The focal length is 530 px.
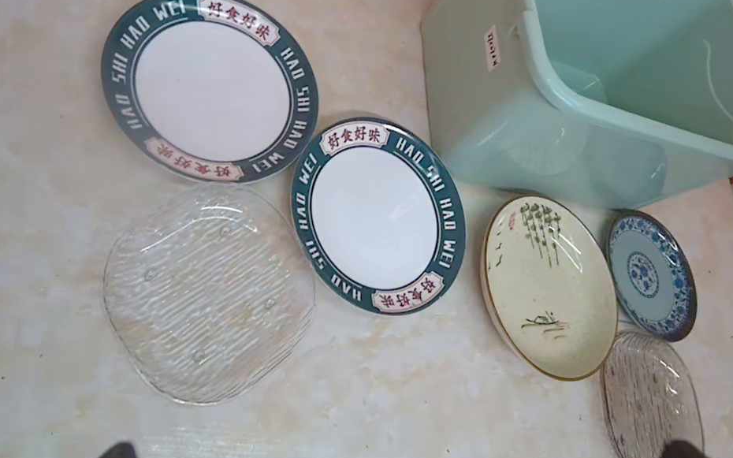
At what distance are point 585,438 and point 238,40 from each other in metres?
0.496

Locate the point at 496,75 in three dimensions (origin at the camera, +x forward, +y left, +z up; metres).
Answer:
(0.450, -0.116, 0.129)

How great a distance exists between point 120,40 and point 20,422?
26.8cm

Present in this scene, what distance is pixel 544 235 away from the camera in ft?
1.912

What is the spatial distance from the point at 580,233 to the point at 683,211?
26.1 cm

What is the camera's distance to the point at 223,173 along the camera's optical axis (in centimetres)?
44.4

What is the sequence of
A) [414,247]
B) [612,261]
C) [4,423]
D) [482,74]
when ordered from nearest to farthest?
[4,423], [482,74], [414,247], [612,261]

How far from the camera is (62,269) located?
0.387 meters

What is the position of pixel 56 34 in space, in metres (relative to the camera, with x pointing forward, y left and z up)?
(0.431, 0.249, 0.150)

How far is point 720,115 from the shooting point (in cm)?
58.1

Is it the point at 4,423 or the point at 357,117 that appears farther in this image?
the point at 357,117

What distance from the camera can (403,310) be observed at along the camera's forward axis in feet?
1.544

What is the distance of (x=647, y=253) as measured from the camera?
2.153ft

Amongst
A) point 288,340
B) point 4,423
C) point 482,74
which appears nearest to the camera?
point 4,423

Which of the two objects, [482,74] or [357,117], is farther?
[357,117]

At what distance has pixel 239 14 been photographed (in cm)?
49.6

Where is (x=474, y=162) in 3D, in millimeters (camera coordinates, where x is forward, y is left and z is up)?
(523, -110, 65)

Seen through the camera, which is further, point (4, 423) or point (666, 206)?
point (666, 206)

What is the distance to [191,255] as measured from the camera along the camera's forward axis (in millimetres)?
426

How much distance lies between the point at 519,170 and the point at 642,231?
0.802 feet

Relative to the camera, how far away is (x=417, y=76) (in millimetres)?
588

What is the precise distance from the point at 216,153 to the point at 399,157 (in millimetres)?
179

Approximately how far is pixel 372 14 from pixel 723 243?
596mm
